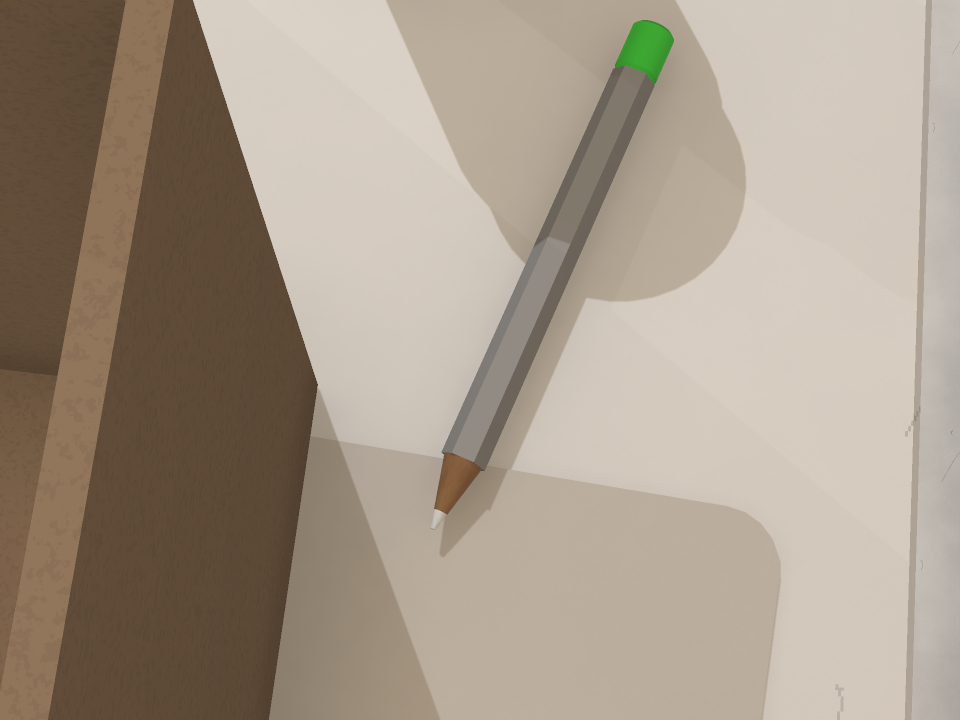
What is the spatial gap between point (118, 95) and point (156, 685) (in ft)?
0.309

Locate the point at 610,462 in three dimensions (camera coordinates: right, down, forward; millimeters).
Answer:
(31, 24, 452)

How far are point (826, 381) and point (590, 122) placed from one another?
0.084 metres

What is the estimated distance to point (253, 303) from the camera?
1.110 feet

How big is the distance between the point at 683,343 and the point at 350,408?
8.1 centimetres

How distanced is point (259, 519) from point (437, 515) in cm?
7.0

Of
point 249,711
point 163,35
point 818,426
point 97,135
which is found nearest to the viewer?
point 163,35

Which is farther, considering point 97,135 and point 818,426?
point 818,426

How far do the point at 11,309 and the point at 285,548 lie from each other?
81 millimetres

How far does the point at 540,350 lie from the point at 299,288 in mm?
60

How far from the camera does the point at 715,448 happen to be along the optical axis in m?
0.453

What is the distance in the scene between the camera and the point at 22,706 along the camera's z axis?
0.219 m

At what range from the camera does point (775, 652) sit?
1.446 ft

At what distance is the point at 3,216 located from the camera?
13.22 inches

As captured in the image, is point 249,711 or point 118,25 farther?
point 249,711

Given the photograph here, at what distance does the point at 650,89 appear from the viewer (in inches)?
18.43

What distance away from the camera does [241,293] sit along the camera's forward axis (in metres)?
0.323

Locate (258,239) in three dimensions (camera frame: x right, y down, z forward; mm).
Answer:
(-39, -21, 335)

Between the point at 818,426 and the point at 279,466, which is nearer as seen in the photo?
the point at 279,466

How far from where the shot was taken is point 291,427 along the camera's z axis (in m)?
0.414

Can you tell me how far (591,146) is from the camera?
0.460 meters

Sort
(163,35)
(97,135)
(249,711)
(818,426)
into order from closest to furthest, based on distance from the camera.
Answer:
(163,35)
(97,135)
(249,711)
(818,426)

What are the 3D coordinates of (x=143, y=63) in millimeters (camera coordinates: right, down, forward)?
(-42, -37, 239)
